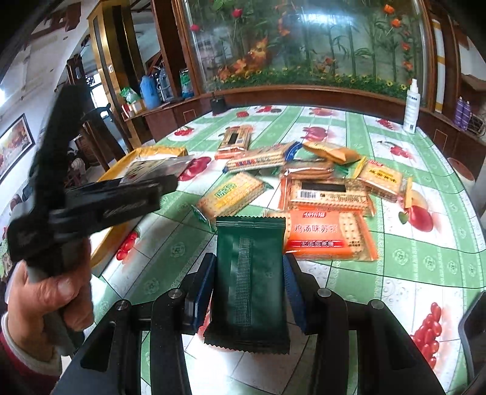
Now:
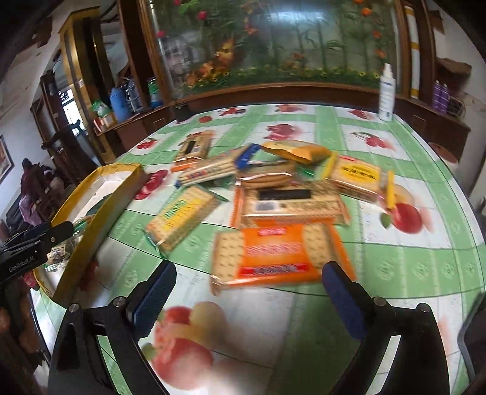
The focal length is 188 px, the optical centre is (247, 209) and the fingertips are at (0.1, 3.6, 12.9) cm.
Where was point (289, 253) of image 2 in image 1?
[329, 232]
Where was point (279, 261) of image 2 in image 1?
[320, 237]
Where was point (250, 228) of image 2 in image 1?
[295, 210]
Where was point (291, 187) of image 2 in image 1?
[328, 181]
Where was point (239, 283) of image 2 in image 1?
[288, 252]
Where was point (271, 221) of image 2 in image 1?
[312, 207]
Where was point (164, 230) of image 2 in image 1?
[216, 207]
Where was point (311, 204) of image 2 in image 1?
[345, 197]
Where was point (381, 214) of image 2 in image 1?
[400, 212]
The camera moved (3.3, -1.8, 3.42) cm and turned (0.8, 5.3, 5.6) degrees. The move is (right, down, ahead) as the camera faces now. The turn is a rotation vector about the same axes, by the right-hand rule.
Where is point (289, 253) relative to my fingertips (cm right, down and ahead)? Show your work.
Same point in image 1: (329, 232)
Lens distortion: small
With the camera's turn undone = (329, 232) rotated by (-0.8, -5.3, -5.6) degrees = (311, 227)
Parallax in y = 227 - 253 = -26 px
Pixels from centre = 227 - 209 = 18 px
Depth = (focal length · move down - pixels from centre · move ahead) / parallax = (188 · (-1.8) - 18 · 3.42) / (-26) = (-338.4 - 61.56) / (-26) = -399.96 / (-26) = 15.4 cm
Right of the camera ≈ 3.6 cm
Down from the camera ≈ 3.8 cm
Offset = (right, down, depth) - fingertips = (3.6, 3.8, 15.4) - (0.1, 3.6, 12.9) = (3.5, 0.2, 2.5) cm
Would the fingertips close on that exact spot? no
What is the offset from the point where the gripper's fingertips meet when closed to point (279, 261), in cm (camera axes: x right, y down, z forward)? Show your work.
Same point in image 1: (320, 237)
Lens distortion: small
With the camera's turn undone = (320, 237) rotated by (-0.8, -5.3, -5.6) degrees = (303, 233)
Parallax in y = 233 - 261 = -28 px
Pixels from centre = 233 - 209 = 24 px
Depth = (focal length · move down - pixels from centre · move ahead) / parallax = (188 · (-1.8) - 24 · 3.42) / (-28) = (-338.4 - 82.08) / (-28) = -420.48 / (-28) = 15.0 cm
Right of the camera ≈ 2.6 cm
Down from the camera ≈ 4.3 cm
Offset = (right, down, depth) - fingertips = (2.6, 4.3, 15.0) - (0.1, 3.6, 12.9) = (2.5, 0.7, 2.1) cm
Would the fingertips close on that exact spot? no
